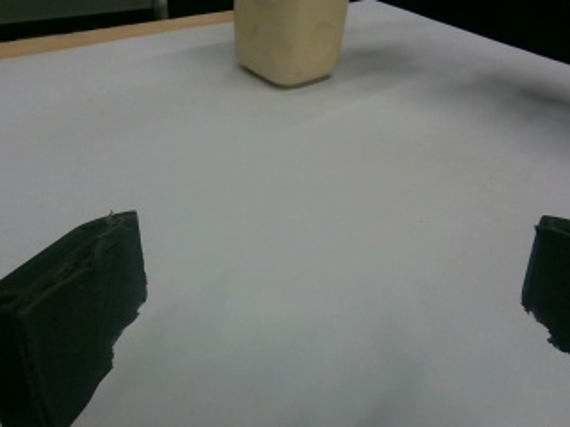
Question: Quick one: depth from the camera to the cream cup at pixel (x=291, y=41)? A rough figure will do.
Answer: 13 inches

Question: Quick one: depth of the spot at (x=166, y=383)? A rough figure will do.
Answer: 6 inches

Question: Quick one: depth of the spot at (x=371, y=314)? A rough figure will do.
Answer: 7 inches

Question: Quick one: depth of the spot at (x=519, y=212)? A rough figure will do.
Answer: 10 inches

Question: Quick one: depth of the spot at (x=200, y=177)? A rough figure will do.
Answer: 10 inches

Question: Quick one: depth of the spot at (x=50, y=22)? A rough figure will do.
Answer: 61 inches

